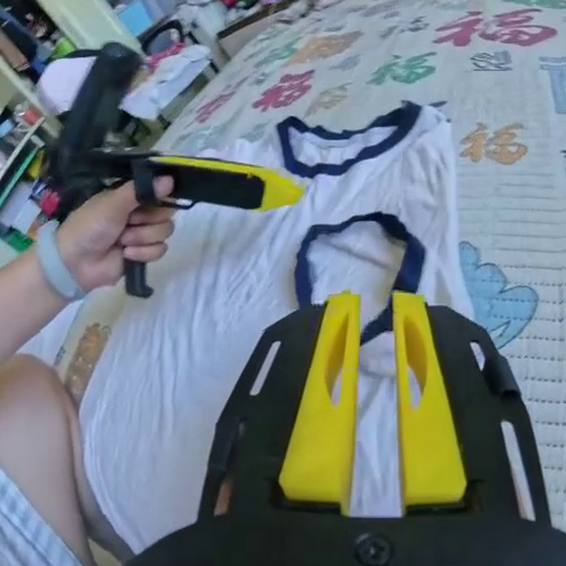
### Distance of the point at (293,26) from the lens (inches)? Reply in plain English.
The point at (293,26) is at a depth of 35.8 inches.

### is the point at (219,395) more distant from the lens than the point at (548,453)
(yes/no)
Yes

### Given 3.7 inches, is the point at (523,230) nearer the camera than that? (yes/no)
No

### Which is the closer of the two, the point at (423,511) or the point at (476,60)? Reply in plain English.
In the depth comparison of the point at (423,511) and the point at (476,60), the closer one is the point at (423,511).

